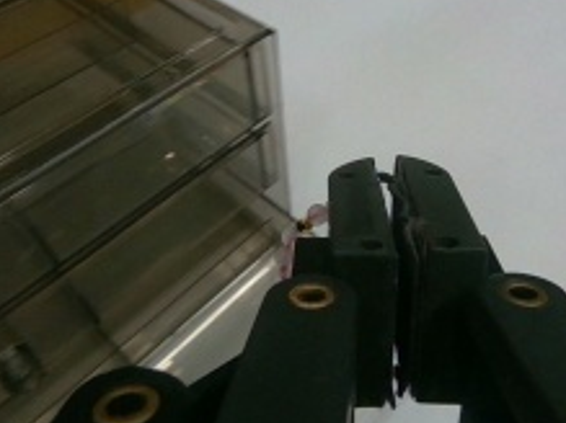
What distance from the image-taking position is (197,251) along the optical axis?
200 mm

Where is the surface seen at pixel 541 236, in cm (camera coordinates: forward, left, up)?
(23.4, -11.2, -1.1)

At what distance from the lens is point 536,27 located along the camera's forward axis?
0.321m

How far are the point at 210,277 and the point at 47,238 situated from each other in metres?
0.087

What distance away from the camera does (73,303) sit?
167mm

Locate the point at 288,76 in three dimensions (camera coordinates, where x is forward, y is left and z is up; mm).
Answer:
(306, -3, 75)

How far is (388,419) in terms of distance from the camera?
0.194m

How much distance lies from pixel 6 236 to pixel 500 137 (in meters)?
0.221

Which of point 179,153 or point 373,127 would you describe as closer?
point 179,153

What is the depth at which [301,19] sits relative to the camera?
0.337 m

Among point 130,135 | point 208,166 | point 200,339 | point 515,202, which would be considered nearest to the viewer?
point 130,135

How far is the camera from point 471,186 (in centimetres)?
25.3

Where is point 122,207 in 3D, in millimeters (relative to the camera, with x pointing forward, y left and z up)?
(160, 44, 1)

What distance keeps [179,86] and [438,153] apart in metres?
0.156

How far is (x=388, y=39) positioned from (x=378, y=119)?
67 mm

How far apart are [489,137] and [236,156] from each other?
0.147 m

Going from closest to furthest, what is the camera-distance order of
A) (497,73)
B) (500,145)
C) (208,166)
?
(208,166)
(500,145)
(497,73)

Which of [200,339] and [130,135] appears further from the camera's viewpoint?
[200,339]

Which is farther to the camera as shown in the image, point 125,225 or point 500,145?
point 500,145

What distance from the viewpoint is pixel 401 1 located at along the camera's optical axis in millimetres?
344

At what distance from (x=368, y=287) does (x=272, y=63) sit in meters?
0.111

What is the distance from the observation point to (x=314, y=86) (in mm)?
300

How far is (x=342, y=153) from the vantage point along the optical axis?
27.0 cm
